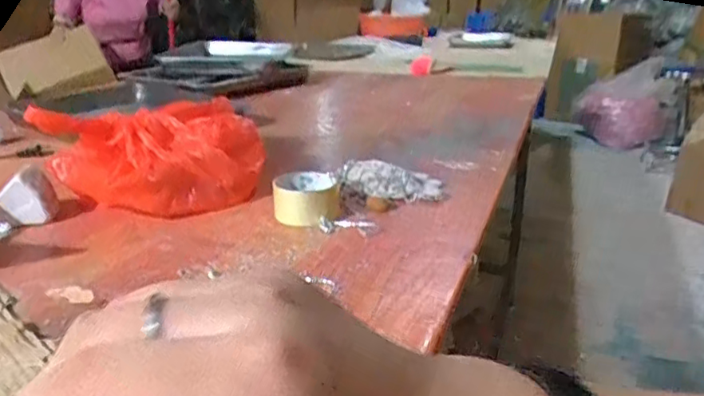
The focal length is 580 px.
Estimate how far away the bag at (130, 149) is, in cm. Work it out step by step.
Endpoints: (46, 165), (266, 154)
Actual span ≈ 28.7 cm
Apparent span = √((266 - 46)² + (165 - 154)²) = 220 px
Depth = focal length × actual span / apparent span = 580 × 28.7 / 220 = 75.7 cm
